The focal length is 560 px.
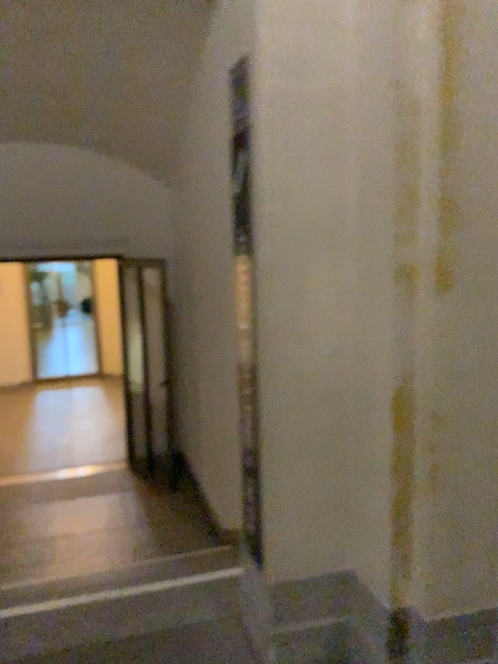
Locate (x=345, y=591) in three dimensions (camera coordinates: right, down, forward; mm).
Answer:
(330, 907, 1955)

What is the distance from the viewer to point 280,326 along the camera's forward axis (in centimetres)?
181

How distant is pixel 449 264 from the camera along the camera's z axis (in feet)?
5.12

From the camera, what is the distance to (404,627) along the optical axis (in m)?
1.77

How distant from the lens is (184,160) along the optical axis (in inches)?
176

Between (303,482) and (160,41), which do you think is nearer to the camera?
(303,482)

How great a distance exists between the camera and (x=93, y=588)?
2.64 m

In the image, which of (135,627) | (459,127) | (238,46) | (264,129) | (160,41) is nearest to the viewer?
(459,127)

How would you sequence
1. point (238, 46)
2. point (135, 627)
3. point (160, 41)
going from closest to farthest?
point (238, 46) < point (135, 627) < point (160, 41)

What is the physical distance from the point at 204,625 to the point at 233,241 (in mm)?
1521

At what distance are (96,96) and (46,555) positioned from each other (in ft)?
11.8

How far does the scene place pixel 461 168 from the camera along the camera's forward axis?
153cm

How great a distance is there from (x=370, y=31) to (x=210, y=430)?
10.3ft

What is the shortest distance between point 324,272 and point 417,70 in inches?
25.0

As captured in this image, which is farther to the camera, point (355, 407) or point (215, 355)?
point (215, 355)

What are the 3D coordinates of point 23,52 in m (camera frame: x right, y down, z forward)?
(-1.67, -2.05, 4.16)

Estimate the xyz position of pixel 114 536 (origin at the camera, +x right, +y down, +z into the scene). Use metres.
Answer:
(-1.08, 1.64, 4.46)

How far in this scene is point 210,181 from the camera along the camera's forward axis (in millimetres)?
4066

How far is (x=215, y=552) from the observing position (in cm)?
298

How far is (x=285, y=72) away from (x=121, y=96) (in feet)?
10.6

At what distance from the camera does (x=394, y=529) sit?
5.71 ft

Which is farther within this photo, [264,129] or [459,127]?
[264,129]

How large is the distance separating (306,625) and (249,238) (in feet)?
4.47
